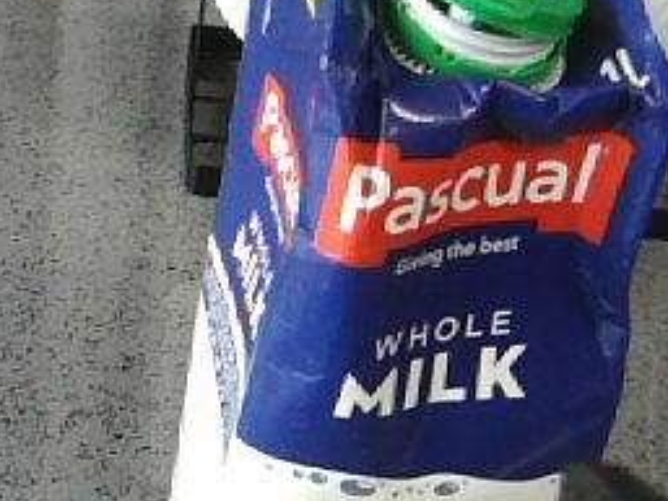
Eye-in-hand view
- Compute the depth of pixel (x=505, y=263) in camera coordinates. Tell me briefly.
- Looks like 21.6 cm.
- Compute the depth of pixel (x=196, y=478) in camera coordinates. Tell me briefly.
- Looks like 27.2 cm.
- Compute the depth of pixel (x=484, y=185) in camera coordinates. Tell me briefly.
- Looks like 20.7 cm.
